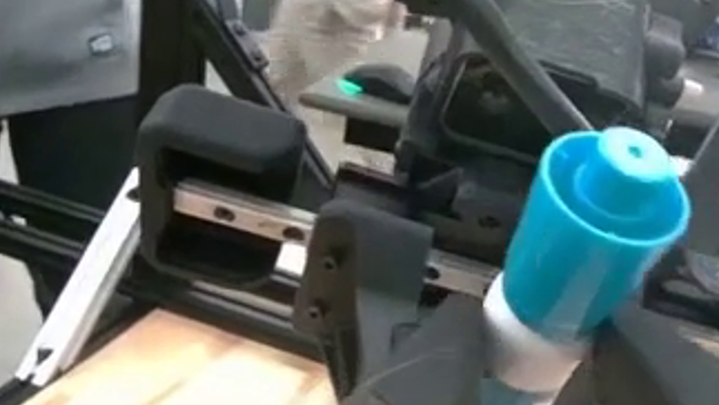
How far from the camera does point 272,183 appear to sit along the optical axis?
20.5cm

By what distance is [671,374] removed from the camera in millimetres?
73

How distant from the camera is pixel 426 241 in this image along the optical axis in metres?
0.182

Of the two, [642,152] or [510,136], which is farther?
[510,136]

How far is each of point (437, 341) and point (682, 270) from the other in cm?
13.7

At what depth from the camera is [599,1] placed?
0.175 m

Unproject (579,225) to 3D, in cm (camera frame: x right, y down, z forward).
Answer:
(2.5, 0.3, 8.0)

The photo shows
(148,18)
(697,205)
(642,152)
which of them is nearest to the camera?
(642,152)

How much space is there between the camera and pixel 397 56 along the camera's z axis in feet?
3.302

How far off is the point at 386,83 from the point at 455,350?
2.883 feet

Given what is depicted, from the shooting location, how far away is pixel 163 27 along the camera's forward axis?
48.3cm

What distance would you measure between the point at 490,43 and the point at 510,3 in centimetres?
1.6

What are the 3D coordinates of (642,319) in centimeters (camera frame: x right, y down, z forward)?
(3.7, 1.5, 9.0)

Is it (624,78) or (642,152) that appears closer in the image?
(642,152)

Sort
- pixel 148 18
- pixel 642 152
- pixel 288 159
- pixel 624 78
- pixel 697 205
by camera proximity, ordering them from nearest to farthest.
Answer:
pixel 642 152 → pixel 624 78 → pixel 288 159 → pixel 697 205 → pixel 148 18

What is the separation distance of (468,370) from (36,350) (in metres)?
0.467

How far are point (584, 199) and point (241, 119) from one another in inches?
5.17

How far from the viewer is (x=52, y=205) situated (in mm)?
647

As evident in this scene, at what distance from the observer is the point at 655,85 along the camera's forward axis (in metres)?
0.176

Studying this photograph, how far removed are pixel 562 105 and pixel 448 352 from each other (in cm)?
10.0

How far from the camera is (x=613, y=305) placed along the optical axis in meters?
0.090

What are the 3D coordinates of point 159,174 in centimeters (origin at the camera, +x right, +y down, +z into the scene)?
(-5.2, -0.7, 20.0)
